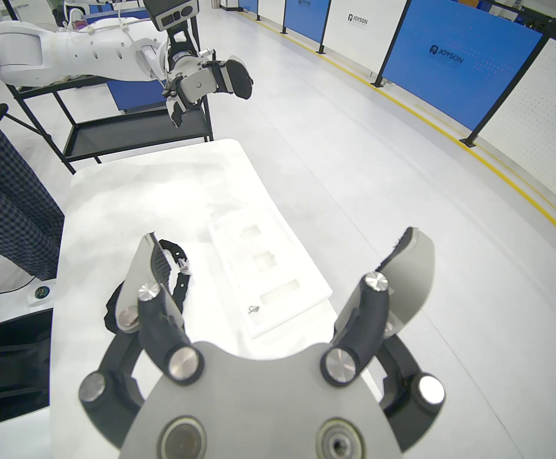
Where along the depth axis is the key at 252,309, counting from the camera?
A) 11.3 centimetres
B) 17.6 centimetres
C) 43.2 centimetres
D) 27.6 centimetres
C) 43.2 centimetres
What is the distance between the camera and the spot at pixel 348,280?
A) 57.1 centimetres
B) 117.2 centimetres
B) 117.2 centimetres
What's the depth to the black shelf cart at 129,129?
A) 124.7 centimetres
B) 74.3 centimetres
A) 124.7 centimetres
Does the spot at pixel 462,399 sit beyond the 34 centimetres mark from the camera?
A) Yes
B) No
A) Yes
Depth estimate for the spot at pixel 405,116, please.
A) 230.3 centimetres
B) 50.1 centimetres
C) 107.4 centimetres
A) 230.3 centimetres
